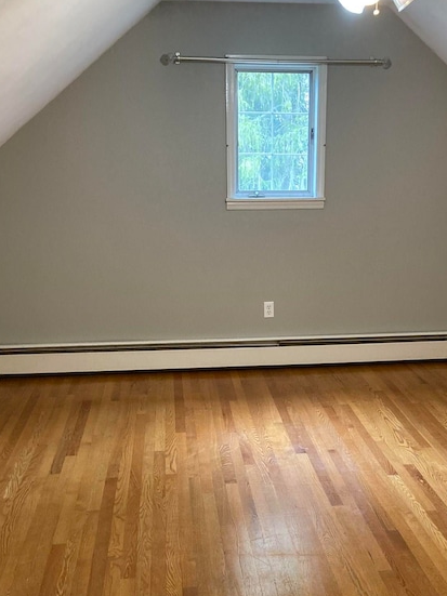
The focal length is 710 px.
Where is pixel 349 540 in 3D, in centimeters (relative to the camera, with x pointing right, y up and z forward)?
(48, -92, 262)

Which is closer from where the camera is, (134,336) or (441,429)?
(441,429)

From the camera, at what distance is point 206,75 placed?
4.39 m

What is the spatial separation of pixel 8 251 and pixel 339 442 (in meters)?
2.34

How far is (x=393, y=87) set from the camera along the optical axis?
450 cm

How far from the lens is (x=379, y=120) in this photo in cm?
452

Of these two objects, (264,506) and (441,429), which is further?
(441,429)

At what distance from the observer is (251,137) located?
457cm

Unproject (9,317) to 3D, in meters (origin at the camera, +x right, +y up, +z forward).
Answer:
(-1.33, -0.13, 4.54)

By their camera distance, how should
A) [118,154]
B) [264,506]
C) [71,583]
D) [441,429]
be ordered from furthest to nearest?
[118,154], [441,429], [264,506], [71,583]

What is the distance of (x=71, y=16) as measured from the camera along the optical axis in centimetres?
306

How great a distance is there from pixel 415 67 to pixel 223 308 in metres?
1.91

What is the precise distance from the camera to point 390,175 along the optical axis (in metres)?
4.58

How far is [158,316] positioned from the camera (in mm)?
4614

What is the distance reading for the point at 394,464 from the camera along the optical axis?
3.27m

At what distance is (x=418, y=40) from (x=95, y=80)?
6.42 feet

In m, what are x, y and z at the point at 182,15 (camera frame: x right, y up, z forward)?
(-0.23, 1.62, 4.30)

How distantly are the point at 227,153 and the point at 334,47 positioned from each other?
90cm

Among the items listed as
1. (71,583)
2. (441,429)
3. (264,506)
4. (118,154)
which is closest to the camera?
(71,583)

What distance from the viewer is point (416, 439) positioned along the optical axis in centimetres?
354

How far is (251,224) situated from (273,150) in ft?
1.59

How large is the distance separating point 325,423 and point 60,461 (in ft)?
4.54

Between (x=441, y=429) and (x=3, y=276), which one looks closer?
(x=441, y=429)
